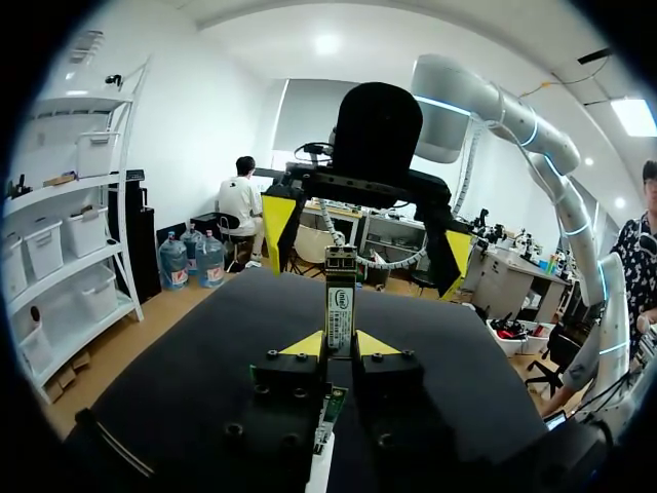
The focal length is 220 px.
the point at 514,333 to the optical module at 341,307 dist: 2.05 metres
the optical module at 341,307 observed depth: 0.11 metres
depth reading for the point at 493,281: 1.56 metres
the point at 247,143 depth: 2.69 metres
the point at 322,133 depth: 2.69 metres
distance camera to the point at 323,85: 2.47 metres
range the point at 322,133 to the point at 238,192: 1.57 metres
